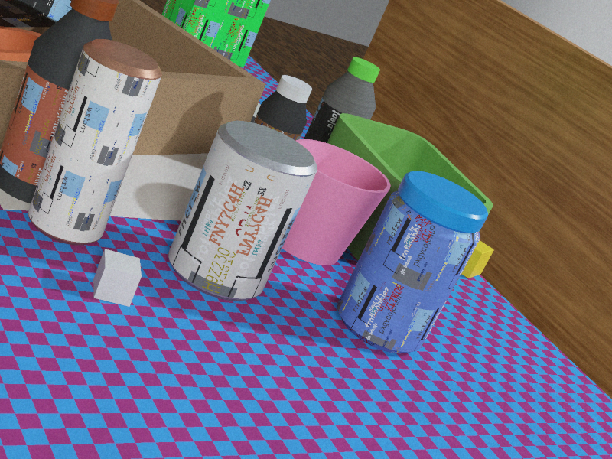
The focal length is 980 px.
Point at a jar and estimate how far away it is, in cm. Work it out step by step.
Location: (411, 262)
Opposite edges: (371, 345), (452, 182)
Apparent span = sqrt((452 - 371)**2 + (345 - 182)**2) = 182 px
Real span ~ 13.4 cm
Depth = focal length * real span / apparent span = 980 * 13.4 / 182 = 72.2 cm
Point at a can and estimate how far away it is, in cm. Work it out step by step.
Location: (93, 141)
Opposite edges: (62, 242), (127, 45)
Apparent span = sqrt((127 - 62)**2 + (242 - 45)**2) = 207 px
Real span ~ 13.9 cm
Depth = focal length * real span / apparent span = 980 * 13.9 / 207 = 65.8 cm
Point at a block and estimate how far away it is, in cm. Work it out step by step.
Location: (117, 278)
Opposite edges: (111, 301), (123, 254)
Apparent span = sqrt((123 - 111)**2 + (301 - 254)**2) = 49 px
Real span ~ 3.2 cm
Depth = focal length * real span / apparent span = 980 * 3.2 / 49 = 64.0 cm
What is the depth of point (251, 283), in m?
0.688
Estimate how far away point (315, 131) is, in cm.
98.9
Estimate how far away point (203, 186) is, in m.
0.670
